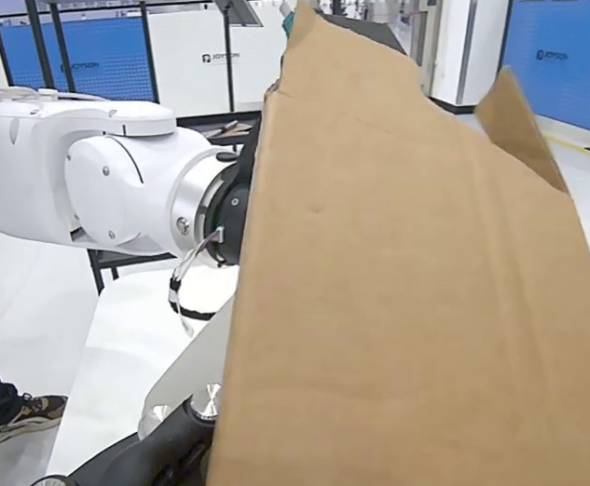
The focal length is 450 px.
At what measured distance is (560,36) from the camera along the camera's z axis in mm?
3313

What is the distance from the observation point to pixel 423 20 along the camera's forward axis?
4.201 metres

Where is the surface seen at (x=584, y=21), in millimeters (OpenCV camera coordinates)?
(1930, -1489, 3129)

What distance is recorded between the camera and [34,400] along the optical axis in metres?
1.215

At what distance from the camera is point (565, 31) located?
3.276 m

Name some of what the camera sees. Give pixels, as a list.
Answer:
- carton (432, 371)

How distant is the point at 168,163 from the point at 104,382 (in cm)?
25.2

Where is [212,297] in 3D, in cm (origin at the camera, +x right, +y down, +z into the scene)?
(-11.7, 7.4, 56.3)

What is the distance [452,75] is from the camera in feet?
13.009

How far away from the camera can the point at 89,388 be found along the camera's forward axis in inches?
16.30

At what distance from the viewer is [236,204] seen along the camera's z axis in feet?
0.893

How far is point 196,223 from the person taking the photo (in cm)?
27.9
